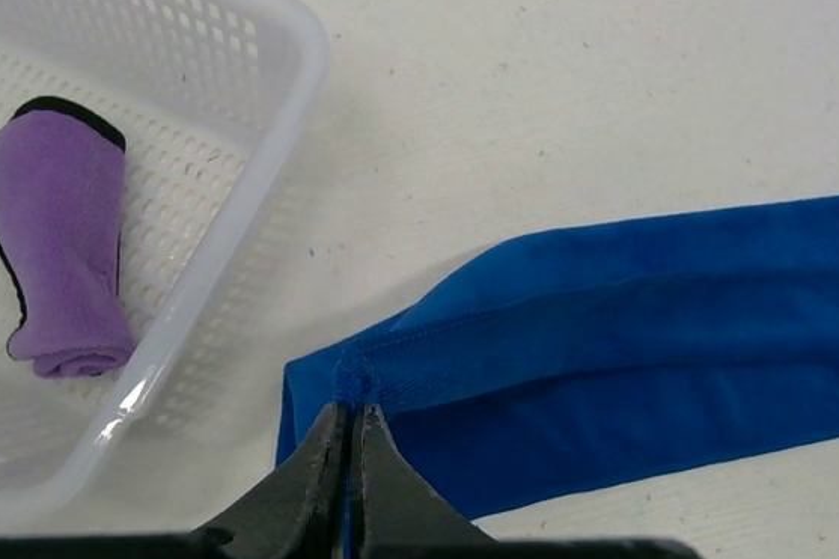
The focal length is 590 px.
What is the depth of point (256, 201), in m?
0.251
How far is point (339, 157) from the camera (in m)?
0.370
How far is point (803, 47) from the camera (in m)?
0.394
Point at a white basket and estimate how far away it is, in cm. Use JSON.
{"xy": [205, 62], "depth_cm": 32.6}
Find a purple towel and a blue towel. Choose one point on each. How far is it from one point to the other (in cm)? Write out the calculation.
Purple towel: at (51, 168), depth ≈ 30.0 cm
Blue towel: at (600, 356), depth ≈ 32.4 cm
Difference across the image ≈ 30.7 cm
Depth difference = 32.4 - 30.0 = 2.4 cm
Total distance = √(difference across the image² + depth difference²) = √(30.7² + 2.4²) = 30.8 cm
